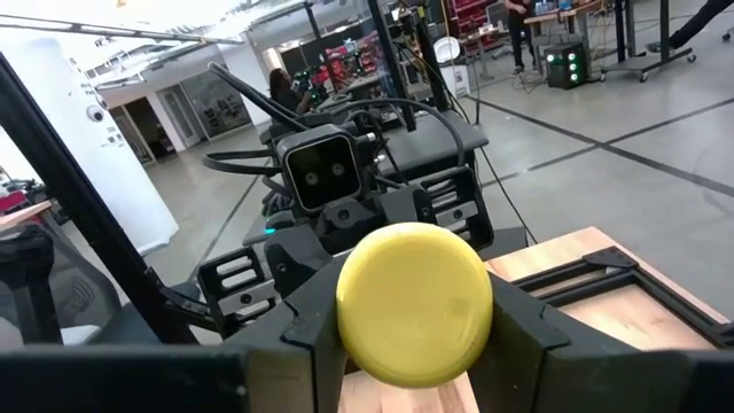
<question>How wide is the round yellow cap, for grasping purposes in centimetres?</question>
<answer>3.2 cm</answer>
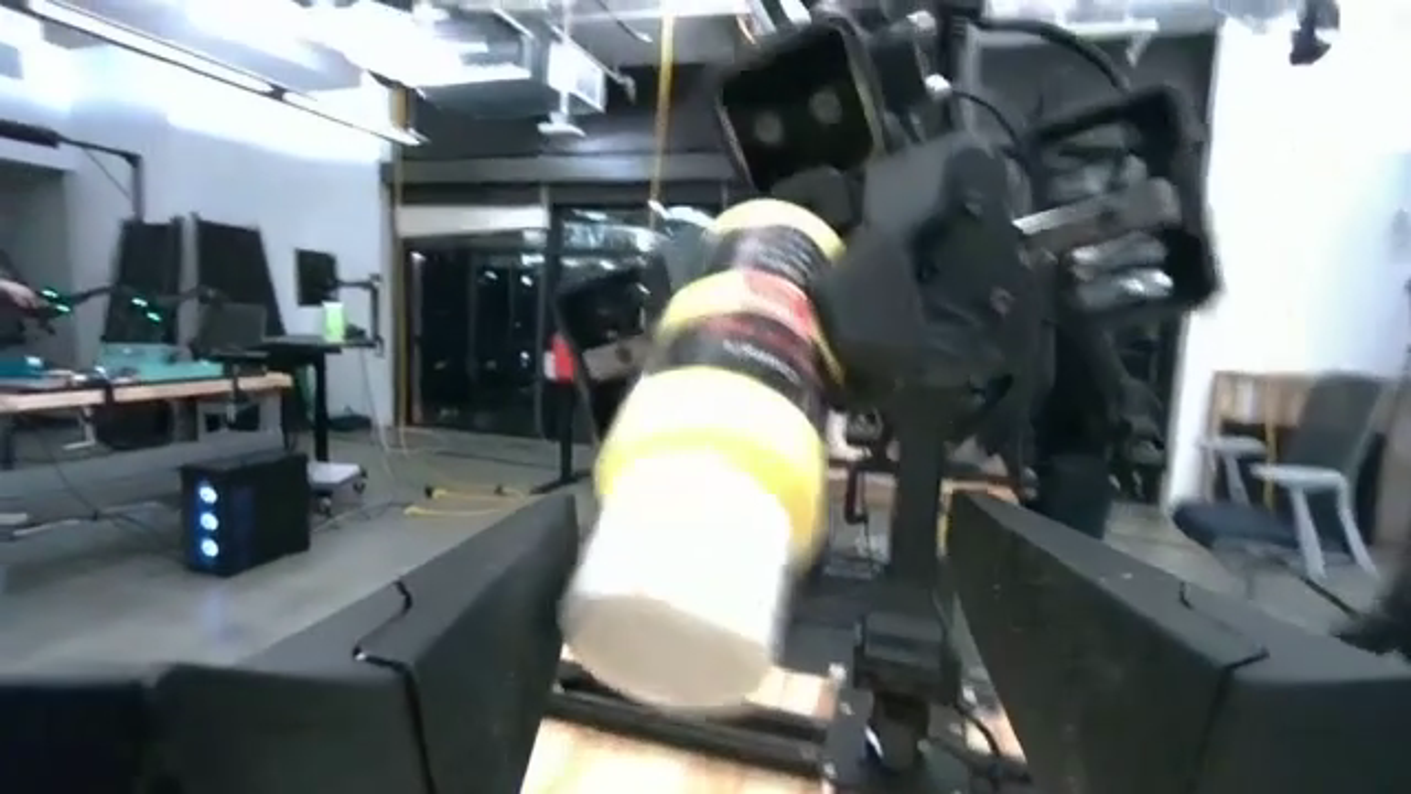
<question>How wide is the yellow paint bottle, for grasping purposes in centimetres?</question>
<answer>3.3 cm</answer>
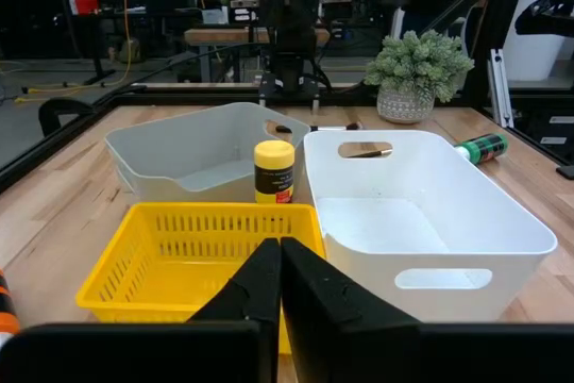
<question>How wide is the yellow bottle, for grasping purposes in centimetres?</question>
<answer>3.1 cm</answer>
